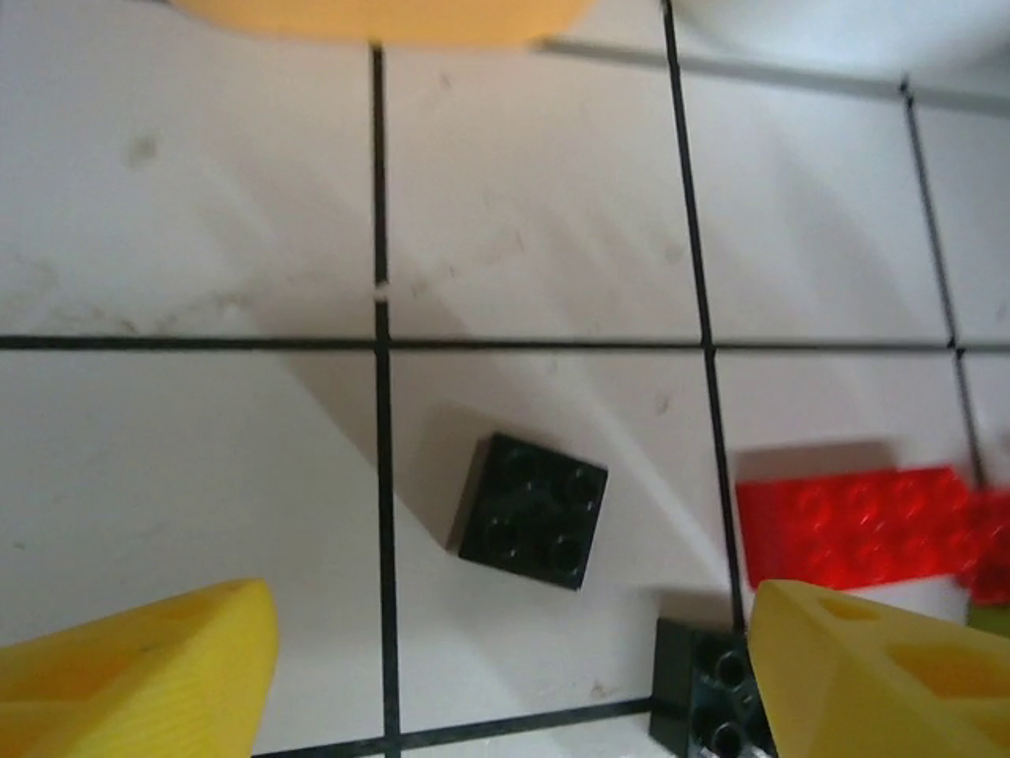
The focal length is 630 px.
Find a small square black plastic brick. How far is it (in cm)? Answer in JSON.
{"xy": [534, 510], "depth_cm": 15.0}
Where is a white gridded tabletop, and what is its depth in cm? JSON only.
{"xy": [191, 237], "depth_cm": 16.2}
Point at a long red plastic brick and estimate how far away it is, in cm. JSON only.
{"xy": [859, 520], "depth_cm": 17.1}
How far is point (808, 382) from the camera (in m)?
0.201
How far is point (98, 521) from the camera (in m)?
0.145
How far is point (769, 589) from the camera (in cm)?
8.8
